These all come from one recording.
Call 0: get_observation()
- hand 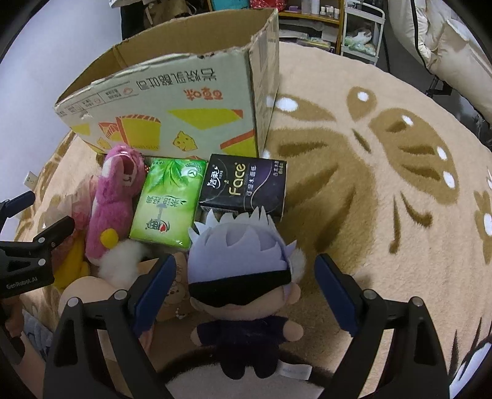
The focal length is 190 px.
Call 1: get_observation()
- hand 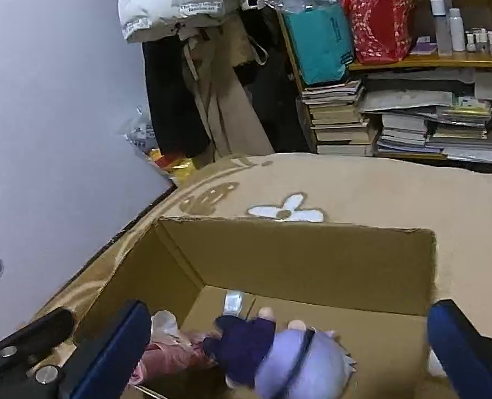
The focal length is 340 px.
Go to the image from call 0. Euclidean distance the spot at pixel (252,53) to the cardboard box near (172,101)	6 centimetres
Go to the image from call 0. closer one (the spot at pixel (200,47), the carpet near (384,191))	The carpet near (384,191)
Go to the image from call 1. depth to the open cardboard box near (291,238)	25 centimetres
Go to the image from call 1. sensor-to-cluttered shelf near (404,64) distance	86 centimetres
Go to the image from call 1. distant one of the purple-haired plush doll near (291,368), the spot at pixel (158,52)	The spot at pixel (158,52)
